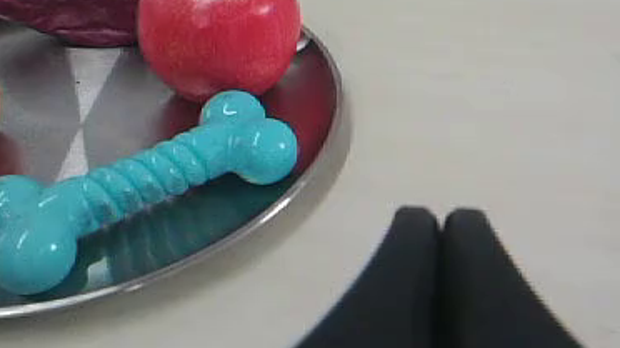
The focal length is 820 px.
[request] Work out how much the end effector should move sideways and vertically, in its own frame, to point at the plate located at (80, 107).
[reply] left: 182 millimetres and down: 105 millimetres
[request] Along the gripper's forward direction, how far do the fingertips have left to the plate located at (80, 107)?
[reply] 312 millimetres
